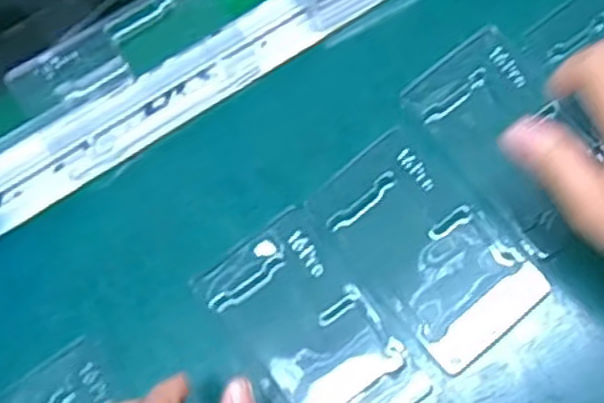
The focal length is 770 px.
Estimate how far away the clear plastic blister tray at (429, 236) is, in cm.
42.5
